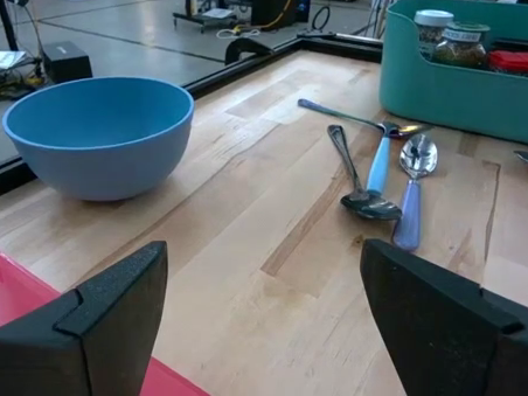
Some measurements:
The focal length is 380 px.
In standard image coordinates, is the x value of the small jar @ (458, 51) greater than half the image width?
Yes.
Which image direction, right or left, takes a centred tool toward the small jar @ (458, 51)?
Right.
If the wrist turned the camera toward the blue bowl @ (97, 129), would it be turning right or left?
Left.
